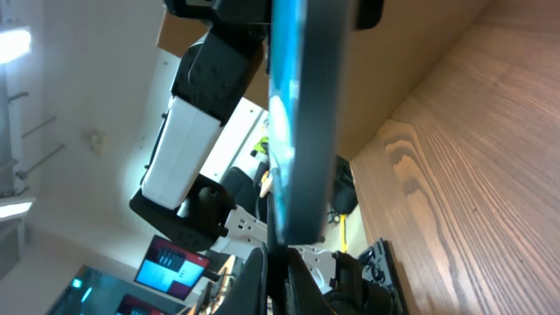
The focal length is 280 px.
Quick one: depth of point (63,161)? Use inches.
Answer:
136.8 inches.
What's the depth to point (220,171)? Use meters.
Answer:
3.313 meters.
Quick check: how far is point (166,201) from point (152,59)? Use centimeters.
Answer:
290.5 centimeters.
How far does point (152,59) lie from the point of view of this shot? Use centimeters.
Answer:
282.6 centimeters.
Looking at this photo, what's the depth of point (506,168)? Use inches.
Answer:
18.0 inches.
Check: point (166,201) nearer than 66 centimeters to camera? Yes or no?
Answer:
Yes.
